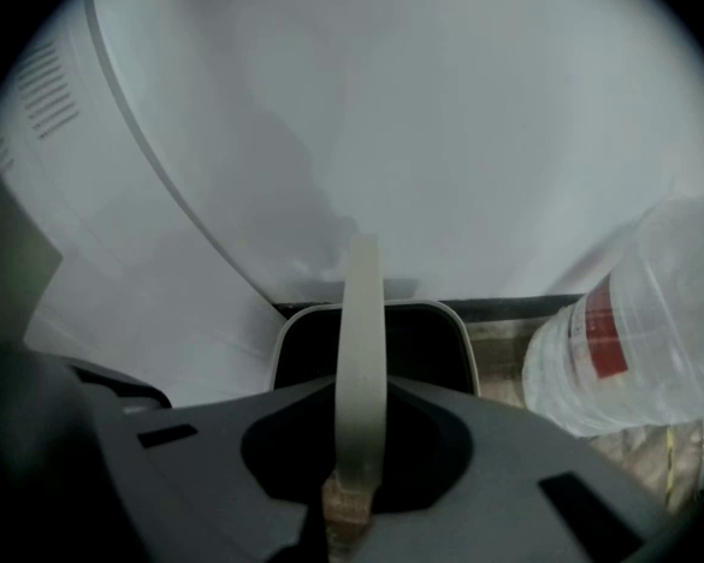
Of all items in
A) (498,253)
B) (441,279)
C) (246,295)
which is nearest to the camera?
(498,253)

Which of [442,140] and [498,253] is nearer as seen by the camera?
[442,140]

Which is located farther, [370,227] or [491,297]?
[491,297]

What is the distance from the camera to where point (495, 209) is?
16.4cm

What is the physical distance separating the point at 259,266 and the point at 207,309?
111 mm

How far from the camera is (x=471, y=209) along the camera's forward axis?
172 millimetres

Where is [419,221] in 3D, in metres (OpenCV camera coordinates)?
(0.078, -0.069, 0.197)

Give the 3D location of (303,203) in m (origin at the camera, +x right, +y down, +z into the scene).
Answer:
(-0.055, -0.089, 0.195)

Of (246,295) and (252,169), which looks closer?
(252,169)

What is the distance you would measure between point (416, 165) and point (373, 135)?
0.048m

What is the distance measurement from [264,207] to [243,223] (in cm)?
4.7

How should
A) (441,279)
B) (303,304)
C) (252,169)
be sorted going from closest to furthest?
(252,169), (441,279), (303,304)

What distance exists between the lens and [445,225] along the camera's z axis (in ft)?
0.637

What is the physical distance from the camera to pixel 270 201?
0.640ft

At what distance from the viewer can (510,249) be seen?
201 mm

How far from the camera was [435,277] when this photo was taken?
0.270 m

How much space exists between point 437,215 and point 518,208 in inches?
3.89

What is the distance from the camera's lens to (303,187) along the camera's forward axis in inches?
7.03

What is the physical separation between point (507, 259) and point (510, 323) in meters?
0.241

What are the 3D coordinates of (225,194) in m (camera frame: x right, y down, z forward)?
(-0.157, -0.109, 0.188)

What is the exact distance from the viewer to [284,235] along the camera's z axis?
0.775 ft

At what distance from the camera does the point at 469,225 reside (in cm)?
18.8

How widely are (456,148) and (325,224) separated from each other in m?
0.162
